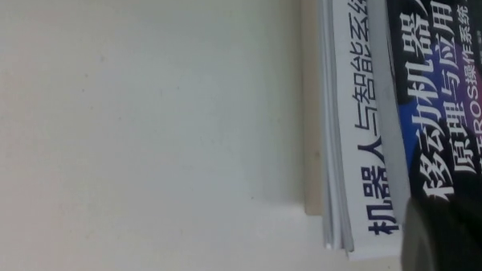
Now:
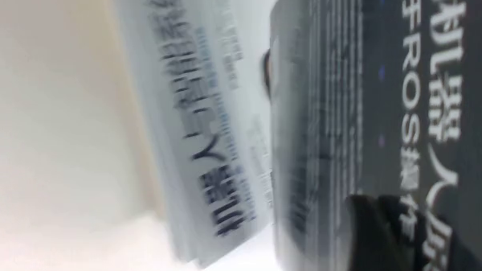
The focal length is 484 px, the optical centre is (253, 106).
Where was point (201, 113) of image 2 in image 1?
[371, 111]
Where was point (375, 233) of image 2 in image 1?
on the gripper
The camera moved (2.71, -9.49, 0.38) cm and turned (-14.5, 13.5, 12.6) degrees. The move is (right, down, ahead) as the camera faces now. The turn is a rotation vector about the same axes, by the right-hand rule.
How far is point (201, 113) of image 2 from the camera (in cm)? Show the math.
Same point in image 1: (371, 111)
Lens distortion: small
Corrected for the turn = (371, 111) rotated by (14.5, -13.5, -12.6) degrees = (242, -26)
Shift in y = -26 - 113 = -139 px
Pixels from centre = -26 - 106 = -132 px
Depth = (focal length · move down - pixels from centre · move ahead) / shift = (484 · (-9.49) - (-132) · 0.38) / (-139) = (-4593.16 - (-50.16)) / (-139) = -4543 / (-139) = 32.7 cm
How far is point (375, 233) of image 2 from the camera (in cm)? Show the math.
Same point in image 1: it moves with the camera, so can't triangulate
Estimated depth ≈ 9.1 cm
